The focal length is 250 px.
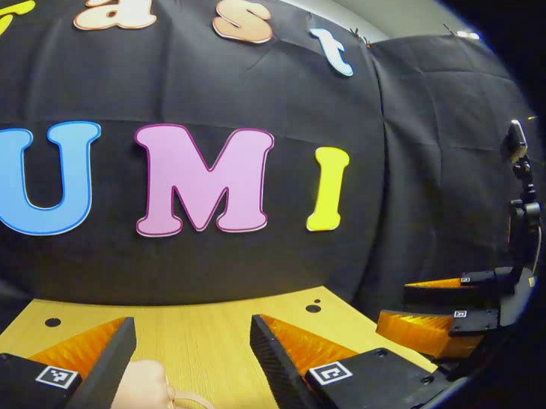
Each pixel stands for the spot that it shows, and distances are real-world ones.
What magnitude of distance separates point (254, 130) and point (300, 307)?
670mm

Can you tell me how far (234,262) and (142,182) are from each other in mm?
382

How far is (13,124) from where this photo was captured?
302 mm

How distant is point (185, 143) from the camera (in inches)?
21.98

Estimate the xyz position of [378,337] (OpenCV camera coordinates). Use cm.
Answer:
(38.1, 45.1, 60.8)

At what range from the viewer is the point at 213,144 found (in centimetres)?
60.0

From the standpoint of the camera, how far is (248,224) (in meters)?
0.691

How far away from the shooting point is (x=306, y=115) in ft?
2.445

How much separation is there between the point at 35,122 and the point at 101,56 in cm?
26.3

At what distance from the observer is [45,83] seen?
332 millimetres

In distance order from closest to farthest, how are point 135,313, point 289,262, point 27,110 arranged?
point 27,110 < point 135,313 < point 289,262

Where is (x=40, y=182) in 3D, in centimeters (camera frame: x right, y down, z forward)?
(-53.8, -6.9, 38.0)

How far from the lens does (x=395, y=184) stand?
0.996m

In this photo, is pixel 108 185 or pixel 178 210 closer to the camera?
pixel 108 185

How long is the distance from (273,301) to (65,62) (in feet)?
3.554

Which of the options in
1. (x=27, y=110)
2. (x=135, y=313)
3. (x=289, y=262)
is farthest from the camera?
(x=289, y=262)

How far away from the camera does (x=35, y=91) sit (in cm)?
32.0

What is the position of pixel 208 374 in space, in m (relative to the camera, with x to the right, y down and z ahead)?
(-0.110, 0.453, 0.425)

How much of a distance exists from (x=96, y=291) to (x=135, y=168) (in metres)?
0.449

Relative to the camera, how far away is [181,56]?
0.515 m

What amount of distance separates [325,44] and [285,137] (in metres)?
0.582

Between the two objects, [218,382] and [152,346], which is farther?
[152,346]
